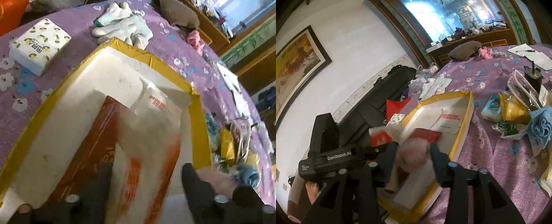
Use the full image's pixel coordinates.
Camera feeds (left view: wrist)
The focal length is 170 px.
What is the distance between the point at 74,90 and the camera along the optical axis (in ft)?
0.581

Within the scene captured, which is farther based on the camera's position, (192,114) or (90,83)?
(192,114)

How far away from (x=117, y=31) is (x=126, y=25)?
0.046 metres

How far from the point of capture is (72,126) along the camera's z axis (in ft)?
0.511

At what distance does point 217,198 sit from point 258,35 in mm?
1554

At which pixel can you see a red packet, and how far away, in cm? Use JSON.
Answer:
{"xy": [92, 139], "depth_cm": 14.3}

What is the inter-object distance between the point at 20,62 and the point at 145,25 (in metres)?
0.295

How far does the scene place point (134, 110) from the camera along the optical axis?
8.59 inches

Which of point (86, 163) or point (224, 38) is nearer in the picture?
point (86, 163)

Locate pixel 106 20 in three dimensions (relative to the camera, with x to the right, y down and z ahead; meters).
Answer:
(-0.062, -0.176, 0.287)

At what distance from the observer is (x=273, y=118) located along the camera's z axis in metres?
2.747

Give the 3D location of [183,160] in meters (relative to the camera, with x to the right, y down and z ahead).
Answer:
(0.062, 0.065, 0.217)

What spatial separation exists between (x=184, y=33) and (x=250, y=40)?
98.3cm

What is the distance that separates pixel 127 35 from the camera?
0.974 ft

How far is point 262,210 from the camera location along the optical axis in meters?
0.057

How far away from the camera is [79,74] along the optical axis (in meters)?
0.181

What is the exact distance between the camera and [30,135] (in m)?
0.111

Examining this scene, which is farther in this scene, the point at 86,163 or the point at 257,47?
the point at 257,47
